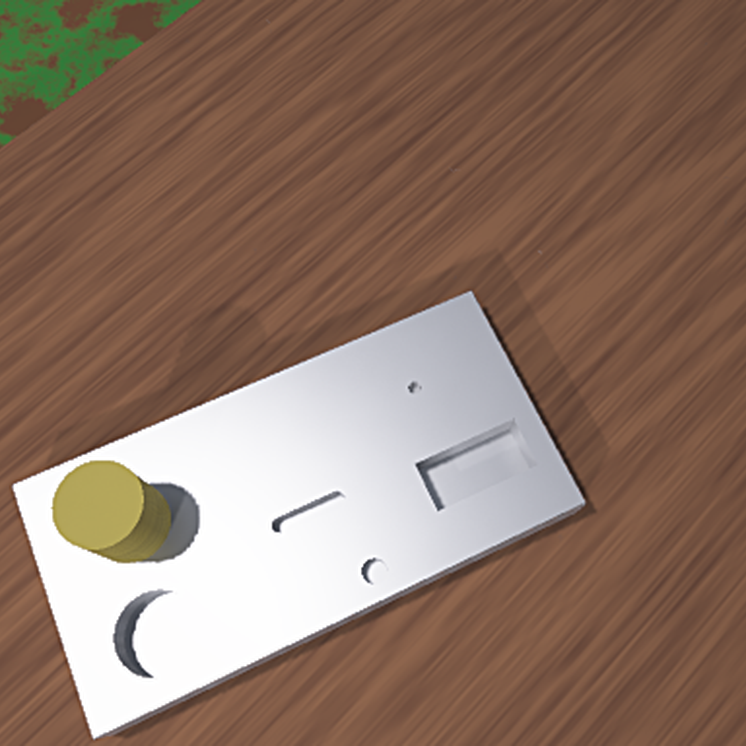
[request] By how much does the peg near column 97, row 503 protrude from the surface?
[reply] Around 4 cm
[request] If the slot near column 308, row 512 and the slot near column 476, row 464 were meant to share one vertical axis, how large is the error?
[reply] Around 7 cm
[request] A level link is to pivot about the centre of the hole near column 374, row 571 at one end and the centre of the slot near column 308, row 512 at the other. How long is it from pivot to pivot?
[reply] Around 3 cm
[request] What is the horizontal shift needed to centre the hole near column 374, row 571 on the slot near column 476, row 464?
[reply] Around 5 cm
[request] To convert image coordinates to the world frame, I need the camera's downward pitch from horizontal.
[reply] Around 70°
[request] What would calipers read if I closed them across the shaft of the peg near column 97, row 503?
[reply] Around 3 cm
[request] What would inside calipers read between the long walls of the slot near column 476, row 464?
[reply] Around 2 cm
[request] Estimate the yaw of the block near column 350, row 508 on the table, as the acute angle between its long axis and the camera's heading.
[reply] Around 69°
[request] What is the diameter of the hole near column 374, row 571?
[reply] Around 1 cm
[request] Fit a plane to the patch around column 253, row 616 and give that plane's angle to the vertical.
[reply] Around 90°
